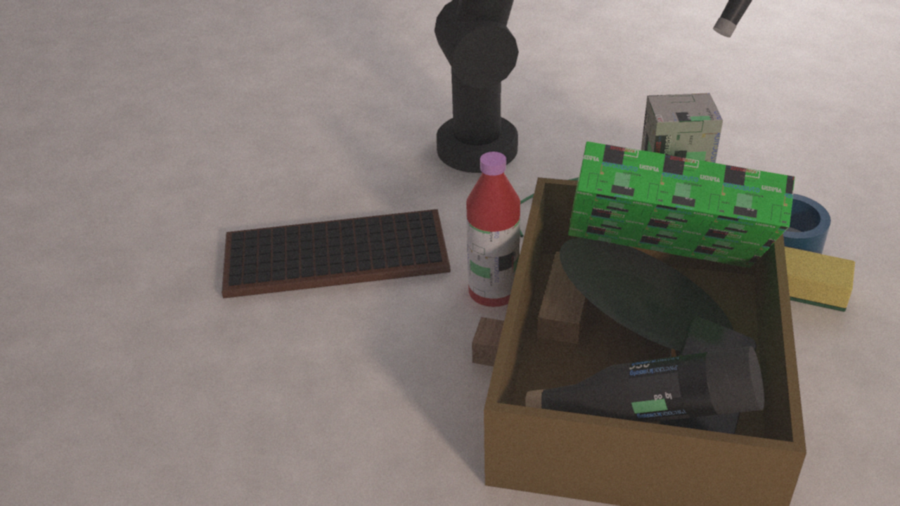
am i right that the box at pixel 679,204 is further from camera than the sponge at pixel 819,279 -> No.
Could you estimate how far the keyboard at pixel 333,253 is from the camera? -> 1.27 metres.
If you measured straight from the sponge at pixel 819,279 to the spot at pixel 422,63 with a ruler, what would you get? -> 0.84 metres.
